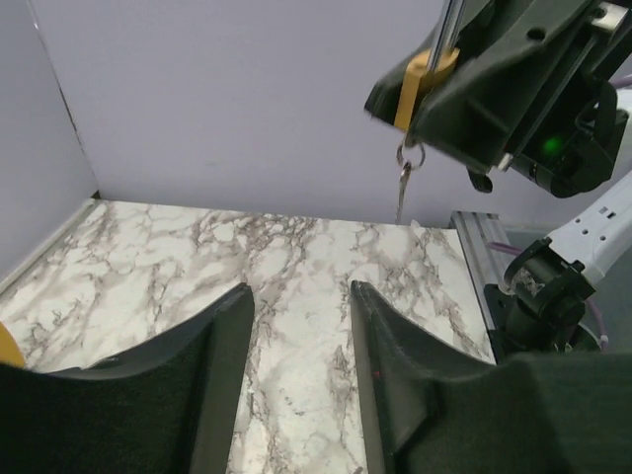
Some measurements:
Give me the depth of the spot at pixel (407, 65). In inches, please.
6.0in

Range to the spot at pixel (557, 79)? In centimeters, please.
19.8cm

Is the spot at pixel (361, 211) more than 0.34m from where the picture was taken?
yes

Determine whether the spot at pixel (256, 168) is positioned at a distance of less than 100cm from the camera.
yes

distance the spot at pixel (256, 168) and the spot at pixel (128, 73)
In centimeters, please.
27.2cm

